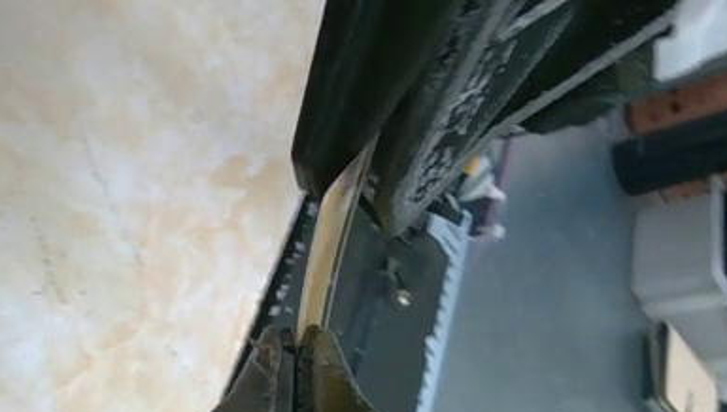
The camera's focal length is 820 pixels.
Give me the range from the camera to the surface at x=33, y=316. Answer: 27.4 cm.
What's the distance from my viewpoint to the surface at x=389, y=133? Answer: 13.9 cm.
Compare the depth of the surface at x=701, y=392 and the surface at x=574, y=309; which is closer to the camera? Answer: The surface at x=574, y=309.
From the camera, how far is the surface at x=57, y=346? Answer: 27.9 cm.
Give me the range from the camera to the surface at x=399, y=87. Answer: 13.9 cm.
